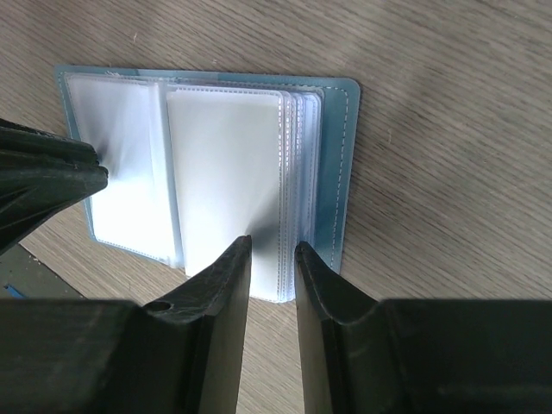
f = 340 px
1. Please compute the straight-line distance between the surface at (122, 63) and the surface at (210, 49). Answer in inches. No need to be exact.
It comes to 2 in.
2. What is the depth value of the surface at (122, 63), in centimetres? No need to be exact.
Somewhere near 16 cm.
